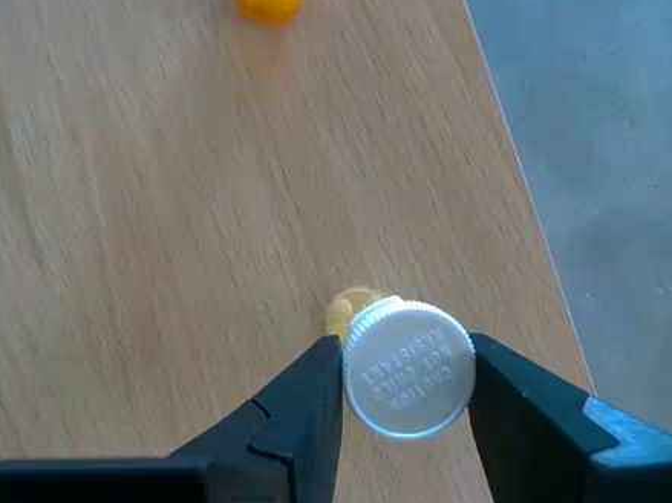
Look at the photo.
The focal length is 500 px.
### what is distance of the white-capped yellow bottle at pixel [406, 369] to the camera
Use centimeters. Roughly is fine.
It's 9 cm away.

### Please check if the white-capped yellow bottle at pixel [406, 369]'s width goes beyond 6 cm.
no

